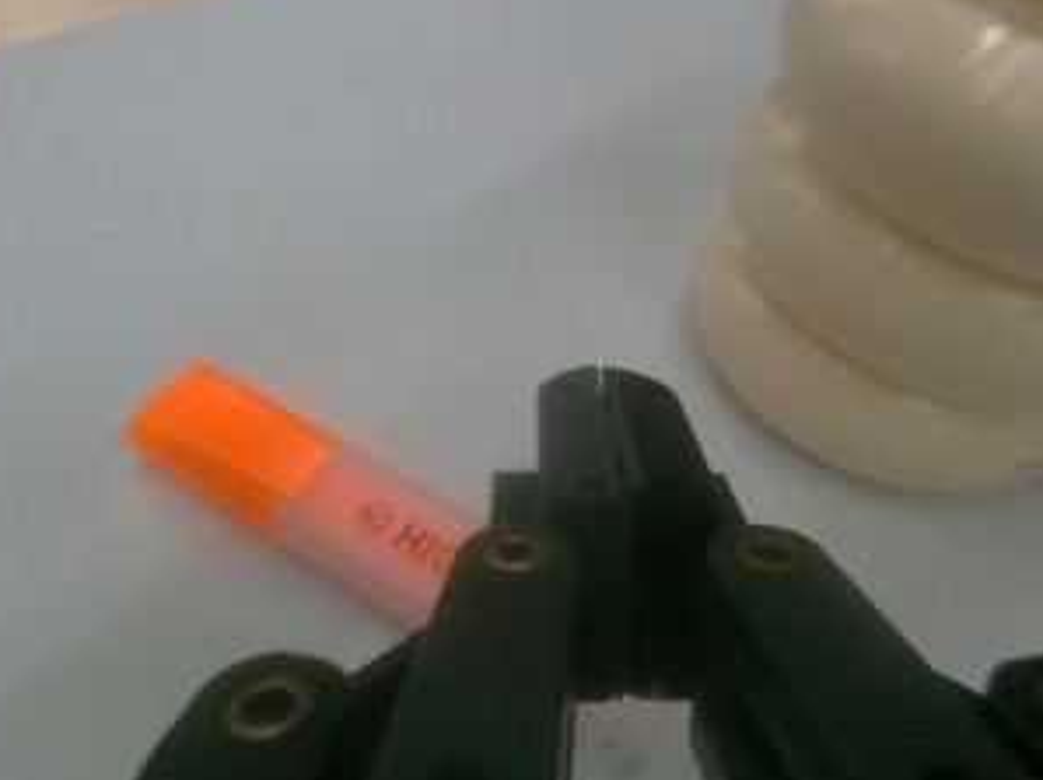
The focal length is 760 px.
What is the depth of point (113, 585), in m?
0.151
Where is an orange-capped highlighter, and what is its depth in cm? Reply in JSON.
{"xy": [299, 484], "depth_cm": 15.3}
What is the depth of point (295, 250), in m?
0.210
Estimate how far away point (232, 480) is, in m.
0.155
